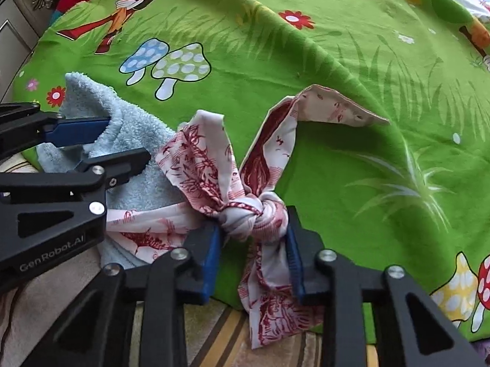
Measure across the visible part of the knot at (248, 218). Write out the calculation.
True size ≈ 3.0 cm
Opposite edges: (221, 223), (287, 213)
Size in the image = √((287 - 221)² + (223 - 213)²) = 67 px
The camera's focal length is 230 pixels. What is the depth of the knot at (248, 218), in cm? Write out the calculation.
Depth = focal length × true size / size in the image = 230 × 3.0 / 67 = 10.3 cm
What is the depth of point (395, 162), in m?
0.131
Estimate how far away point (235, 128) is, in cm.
15.2
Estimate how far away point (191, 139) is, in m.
0.115
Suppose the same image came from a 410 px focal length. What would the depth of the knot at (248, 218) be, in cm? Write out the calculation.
Depth = focal length × true size / size in the image = 410 × 3.0 / 67 = 18.4 cm
